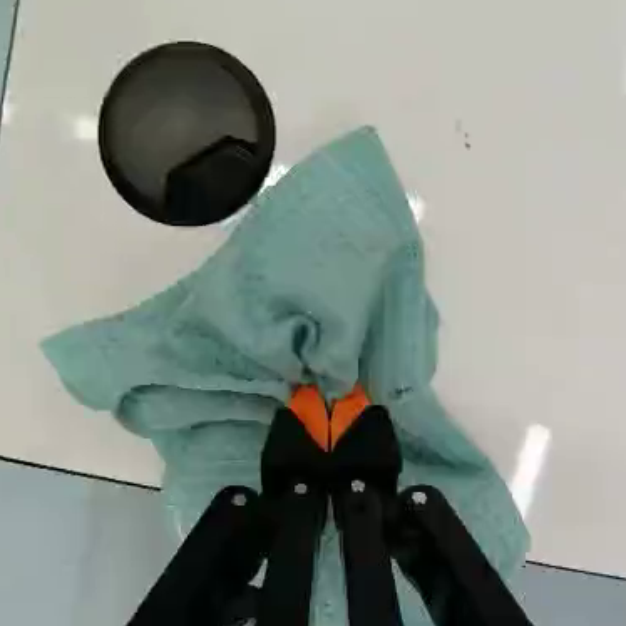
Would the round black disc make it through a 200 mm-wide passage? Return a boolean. True
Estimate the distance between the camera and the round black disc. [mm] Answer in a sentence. The round black disc appears at a camera distance of 201 mm.
